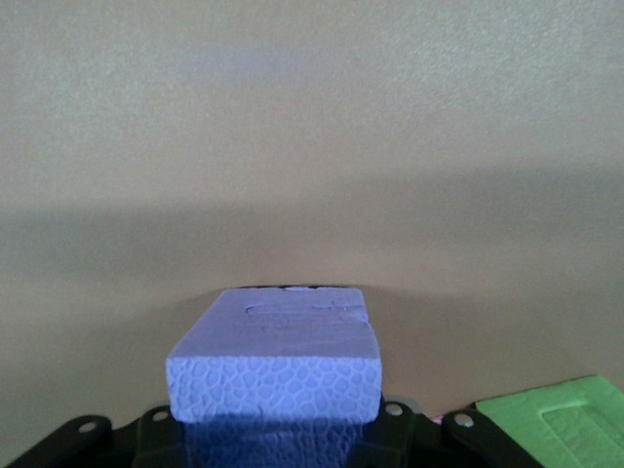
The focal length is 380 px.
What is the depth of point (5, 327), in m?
0.170
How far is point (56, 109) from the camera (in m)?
0.148
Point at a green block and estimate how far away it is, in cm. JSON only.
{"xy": [568, 423], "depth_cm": 15.6}
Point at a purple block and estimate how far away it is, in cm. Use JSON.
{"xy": [271, 353], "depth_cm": 10.1}
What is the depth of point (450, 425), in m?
0.105
